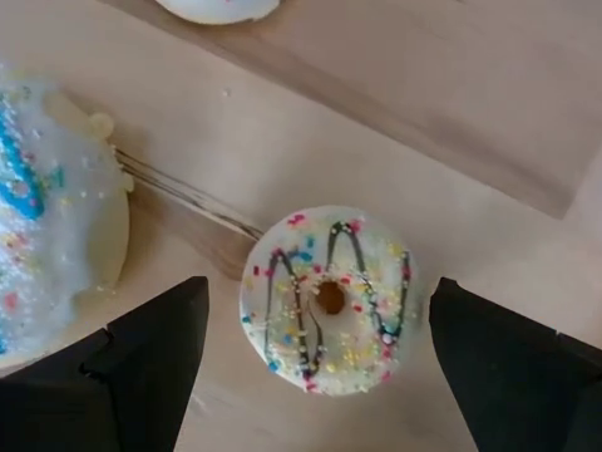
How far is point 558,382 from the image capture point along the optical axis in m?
0.06

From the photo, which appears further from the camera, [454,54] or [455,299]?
[454,54]

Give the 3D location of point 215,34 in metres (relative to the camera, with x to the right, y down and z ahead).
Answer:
(-0.026, -0.057, 0.119)

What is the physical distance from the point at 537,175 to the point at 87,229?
122 mm

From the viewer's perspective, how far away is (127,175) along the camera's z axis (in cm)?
11.7

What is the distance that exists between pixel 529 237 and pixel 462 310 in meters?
0.04

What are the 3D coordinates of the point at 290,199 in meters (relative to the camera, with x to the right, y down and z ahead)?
(-0.003, -0.008, 0.120)

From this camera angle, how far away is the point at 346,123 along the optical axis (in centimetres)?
11.9

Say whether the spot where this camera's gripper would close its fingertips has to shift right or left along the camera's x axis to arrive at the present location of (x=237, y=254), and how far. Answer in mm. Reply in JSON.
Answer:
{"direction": "left", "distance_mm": 26}

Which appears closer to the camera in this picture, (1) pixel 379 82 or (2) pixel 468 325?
(2) pixel 468 325

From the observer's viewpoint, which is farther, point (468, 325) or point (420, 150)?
point (420, 150)

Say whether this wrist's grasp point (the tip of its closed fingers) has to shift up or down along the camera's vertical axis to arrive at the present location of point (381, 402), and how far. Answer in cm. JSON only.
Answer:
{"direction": "down", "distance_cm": 3.3}

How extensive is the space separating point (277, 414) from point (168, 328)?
0.201 feet

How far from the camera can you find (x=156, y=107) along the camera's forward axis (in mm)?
120

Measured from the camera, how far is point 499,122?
0.387ft

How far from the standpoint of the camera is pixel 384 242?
102 millimetres

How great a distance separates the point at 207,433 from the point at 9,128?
0.323ft

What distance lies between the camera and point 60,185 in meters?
0.09

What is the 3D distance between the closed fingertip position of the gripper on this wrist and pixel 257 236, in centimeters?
2.8

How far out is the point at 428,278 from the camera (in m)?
0.12

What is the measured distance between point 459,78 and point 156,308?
0.10 meters

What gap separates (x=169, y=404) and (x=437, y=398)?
8.0 cm

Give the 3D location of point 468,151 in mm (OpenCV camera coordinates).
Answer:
(48, -21, 118)

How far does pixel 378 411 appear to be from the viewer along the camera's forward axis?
0.12 meters

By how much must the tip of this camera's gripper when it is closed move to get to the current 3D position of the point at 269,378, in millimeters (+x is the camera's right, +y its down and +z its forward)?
(-17, 26, 11)
